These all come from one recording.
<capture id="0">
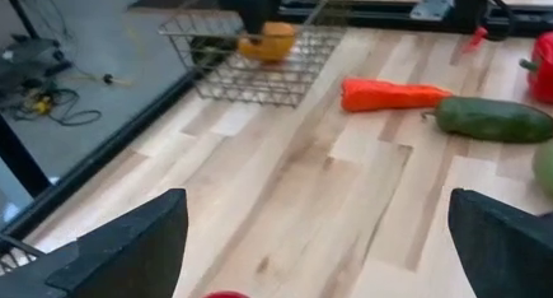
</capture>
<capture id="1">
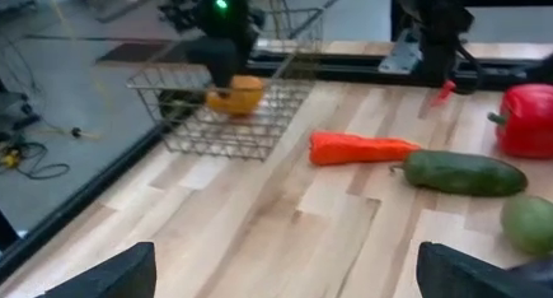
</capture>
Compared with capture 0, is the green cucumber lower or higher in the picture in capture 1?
lower
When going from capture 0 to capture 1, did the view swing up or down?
up
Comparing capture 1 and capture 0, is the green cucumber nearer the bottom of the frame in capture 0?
no
